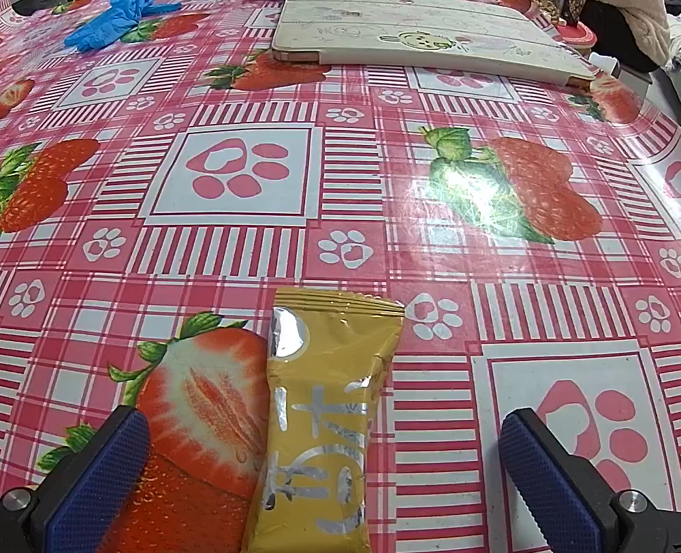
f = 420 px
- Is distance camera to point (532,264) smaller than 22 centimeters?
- yep
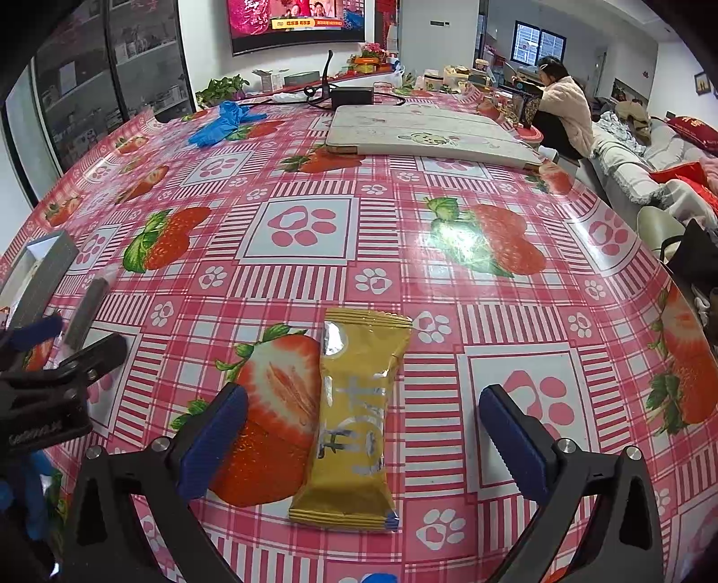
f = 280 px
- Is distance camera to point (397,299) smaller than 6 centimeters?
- nope
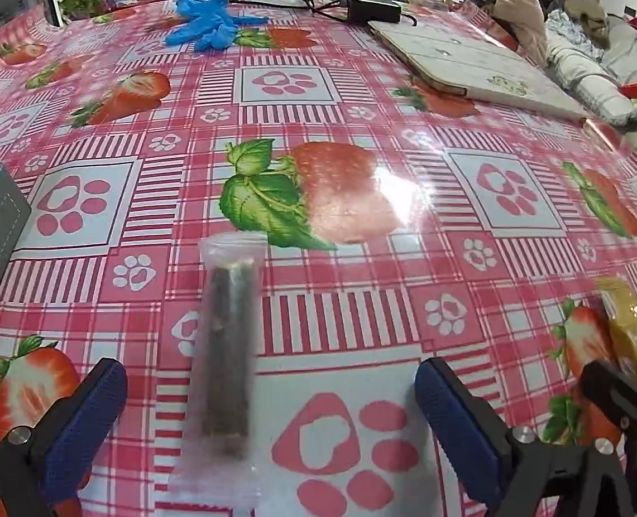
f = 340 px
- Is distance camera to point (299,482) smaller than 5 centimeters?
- nope
